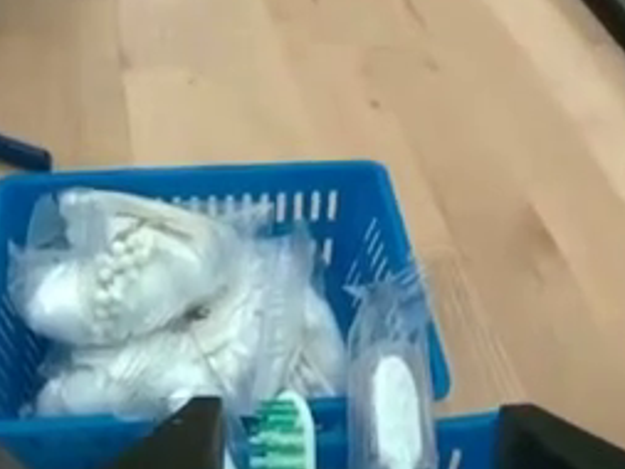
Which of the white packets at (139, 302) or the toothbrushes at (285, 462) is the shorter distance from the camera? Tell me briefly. The toothbrushes sits closer.
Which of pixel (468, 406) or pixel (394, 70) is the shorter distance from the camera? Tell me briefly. Pixel (468, 406) sits closer.
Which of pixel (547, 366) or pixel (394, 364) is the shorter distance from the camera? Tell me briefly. Pixel (394, 364) sits closer.
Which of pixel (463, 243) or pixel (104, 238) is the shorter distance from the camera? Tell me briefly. Pixel (104, 238) sits closer.
